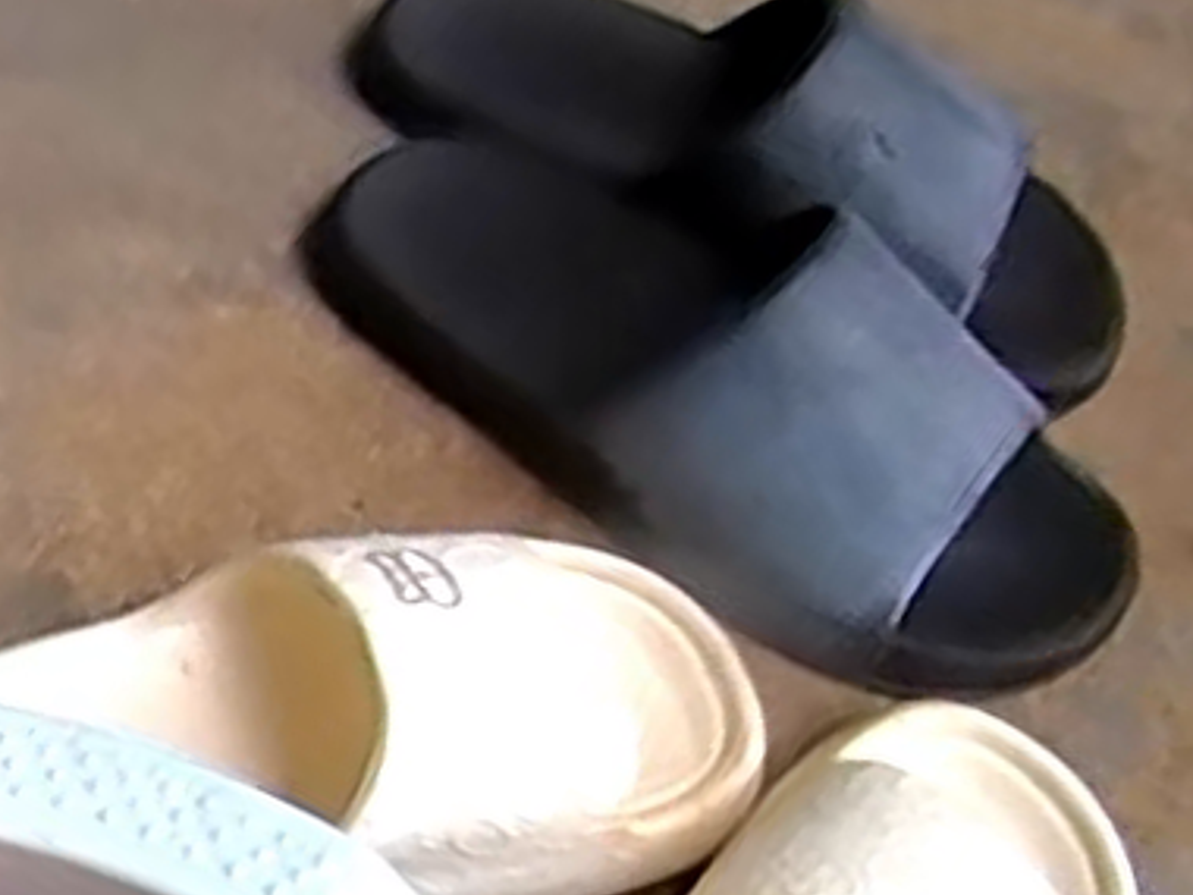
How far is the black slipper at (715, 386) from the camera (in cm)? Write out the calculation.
Edges: (406, 143), (1070, 670)
Actual size across the view ≈ 25.2 cm
Size in pixels = √((1070 − 406)² + (670 − 143)²) = 848 px
Focal length ≈ 1880 px
Distance = focal length × actual size / size in pixels = 1880 × 25.2 / 848 = 55.9 cm
